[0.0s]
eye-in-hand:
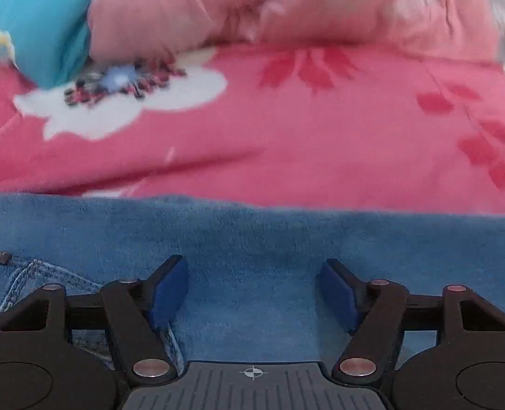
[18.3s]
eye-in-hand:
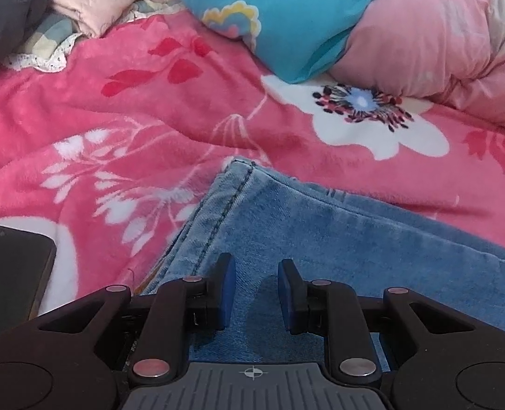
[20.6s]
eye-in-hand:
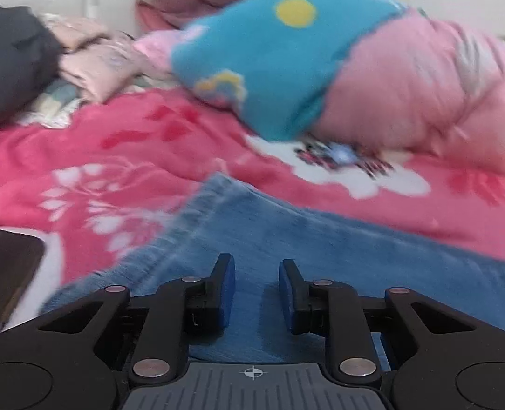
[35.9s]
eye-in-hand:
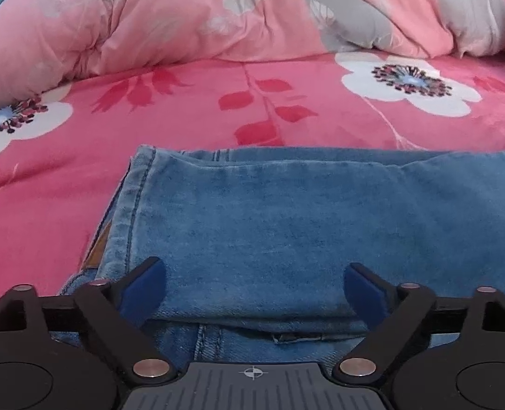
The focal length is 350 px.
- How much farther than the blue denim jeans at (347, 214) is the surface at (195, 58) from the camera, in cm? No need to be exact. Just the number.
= 26
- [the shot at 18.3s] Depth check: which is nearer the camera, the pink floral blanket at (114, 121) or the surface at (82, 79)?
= pink floral blanket at (114, 121)
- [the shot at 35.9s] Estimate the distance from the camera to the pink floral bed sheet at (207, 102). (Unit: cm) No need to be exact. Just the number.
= 41
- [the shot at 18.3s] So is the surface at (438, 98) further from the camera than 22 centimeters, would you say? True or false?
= True.
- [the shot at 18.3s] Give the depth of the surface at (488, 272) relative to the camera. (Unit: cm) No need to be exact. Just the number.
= 19
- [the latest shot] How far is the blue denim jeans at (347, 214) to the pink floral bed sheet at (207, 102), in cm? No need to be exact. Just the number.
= 25
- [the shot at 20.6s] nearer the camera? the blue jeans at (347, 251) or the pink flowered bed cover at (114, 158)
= blue jeans
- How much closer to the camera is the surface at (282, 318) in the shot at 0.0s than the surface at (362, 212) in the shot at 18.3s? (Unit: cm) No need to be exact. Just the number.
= 7
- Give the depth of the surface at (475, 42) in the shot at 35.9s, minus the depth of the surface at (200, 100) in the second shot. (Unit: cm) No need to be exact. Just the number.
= 24
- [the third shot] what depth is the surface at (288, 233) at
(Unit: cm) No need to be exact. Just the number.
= 20
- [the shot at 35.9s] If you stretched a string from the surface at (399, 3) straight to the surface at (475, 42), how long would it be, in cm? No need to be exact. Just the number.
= 23
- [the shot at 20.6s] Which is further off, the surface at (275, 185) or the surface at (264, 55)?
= surface at (264, 55)
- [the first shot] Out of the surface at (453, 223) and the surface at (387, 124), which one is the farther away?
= surface at (387, 124)
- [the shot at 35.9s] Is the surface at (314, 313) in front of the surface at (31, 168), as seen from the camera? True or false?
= True.
